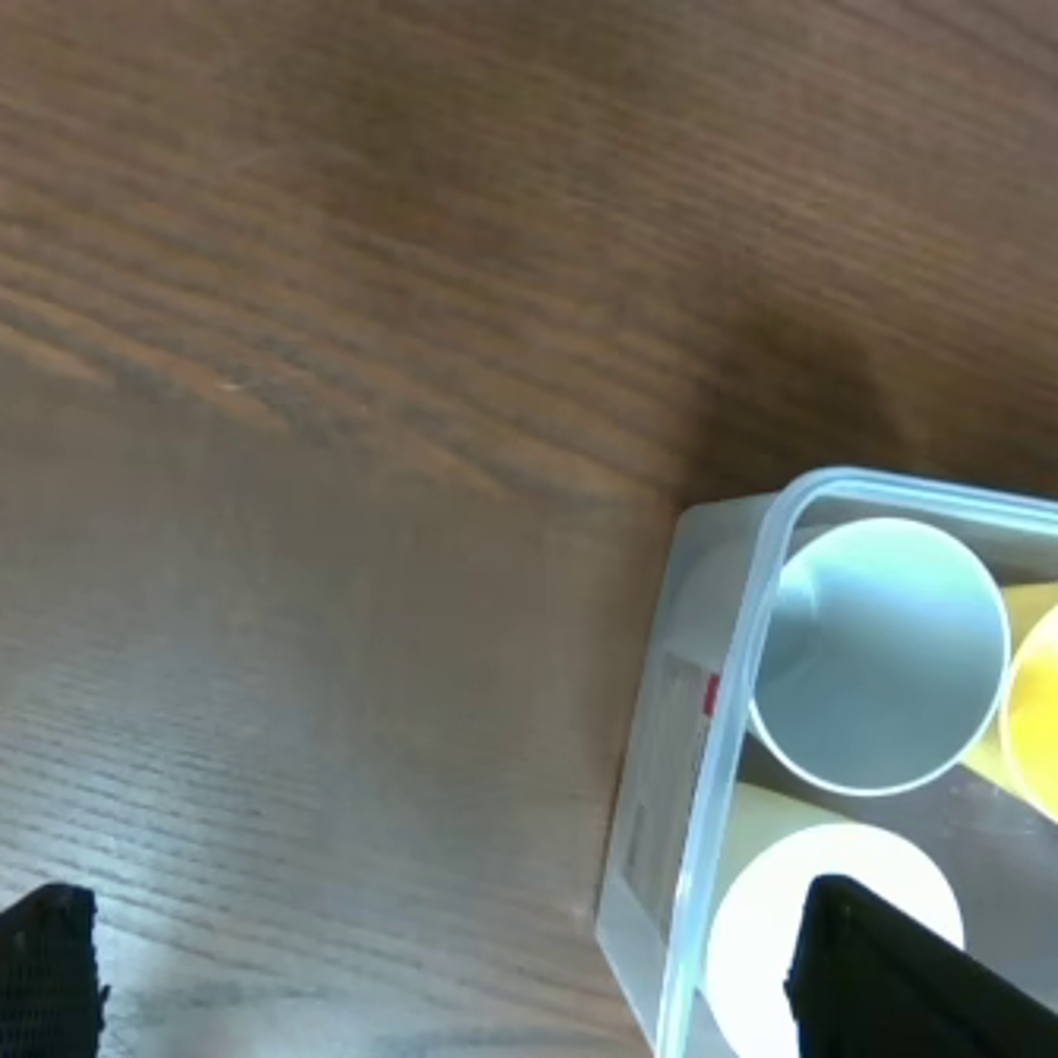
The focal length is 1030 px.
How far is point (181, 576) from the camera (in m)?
0.34
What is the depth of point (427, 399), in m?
0.35
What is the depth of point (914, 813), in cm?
38.1
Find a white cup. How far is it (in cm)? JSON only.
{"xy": [892, 645], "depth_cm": 32.1}
